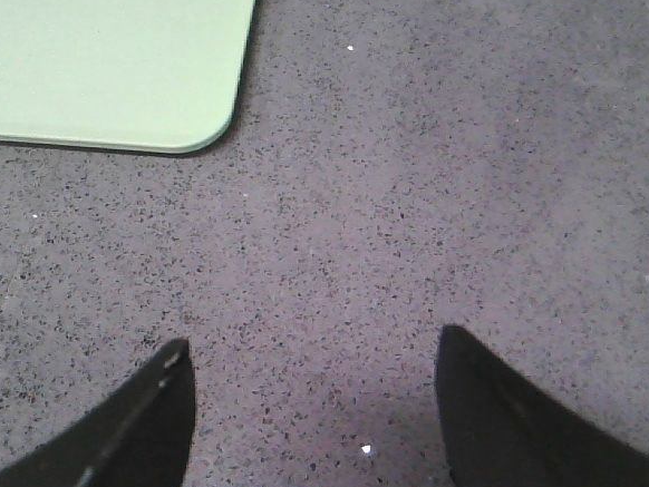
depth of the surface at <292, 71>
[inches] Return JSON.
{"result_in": 14.9}
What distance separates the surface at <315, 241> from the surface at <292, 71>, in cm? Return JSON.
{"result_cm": 13.6}
